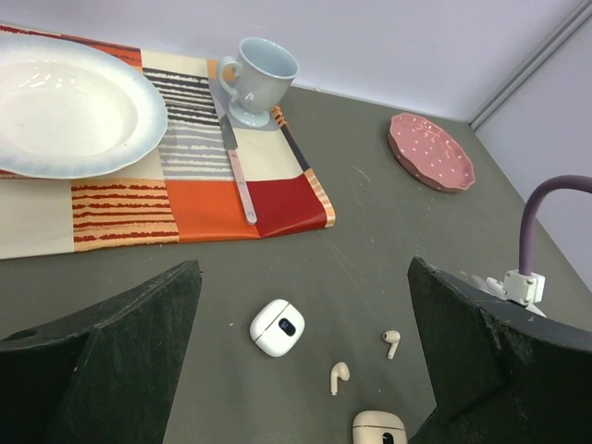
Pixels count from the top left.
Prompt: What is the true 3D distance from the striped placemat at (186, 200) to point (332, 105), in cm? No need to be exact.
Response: About 38 centimetres.

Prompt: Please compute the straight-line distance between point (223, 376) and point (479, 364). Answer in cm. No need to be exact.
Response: About 28 centimetres.

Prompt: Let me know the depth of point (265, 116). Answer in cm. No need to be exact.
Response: About 54 centimetres.

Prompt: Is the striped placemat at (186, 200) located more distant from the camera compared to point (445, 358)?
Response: Yes.

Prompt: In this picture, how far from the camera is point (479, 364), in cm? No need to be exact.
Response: About 9 centimetres.

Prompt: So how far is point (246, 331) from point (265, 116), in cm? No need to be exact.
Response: About 33 centimetres.

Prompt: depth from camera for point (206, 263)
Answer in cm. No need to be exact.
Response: About 38 centimetres.

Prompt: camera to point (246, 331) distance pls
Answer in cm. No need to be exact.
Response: About 35 centimetres.

